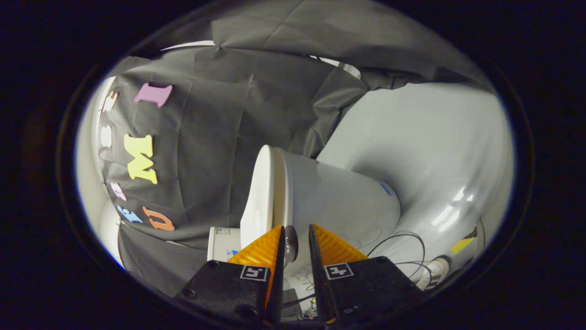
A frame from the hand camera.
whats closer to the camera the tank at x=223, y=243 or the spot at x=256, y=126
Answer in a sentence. The tank at x=223, y=243 is closer.
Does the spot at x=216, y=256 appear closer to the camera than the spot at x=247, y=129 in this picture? Yes
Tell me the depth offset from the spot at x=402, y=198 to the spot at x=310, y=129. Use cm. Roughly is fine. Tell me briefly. By about 61 cm.
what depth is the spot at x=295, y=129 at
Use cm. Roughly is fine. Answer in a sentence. The spot at x=295, y=129 sits about 96 cm away.
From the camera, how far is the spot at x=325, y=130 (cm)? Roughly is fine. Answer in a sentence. The camera is 93 cm from the spot at x=325, y=130.
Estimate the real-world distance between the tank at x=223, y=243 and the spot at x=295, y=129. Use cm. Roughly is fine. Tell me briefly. approx 86 cm
